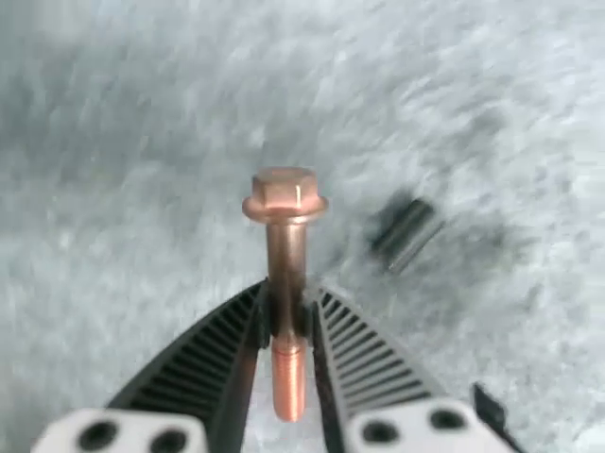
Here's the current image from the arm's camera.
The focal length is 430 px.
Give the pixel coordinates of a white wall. Can't see any white wall.
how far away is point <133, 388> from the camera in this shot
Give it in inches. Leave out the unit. 3.3
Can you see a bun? No.
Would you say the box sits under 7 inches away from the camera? Not in view.
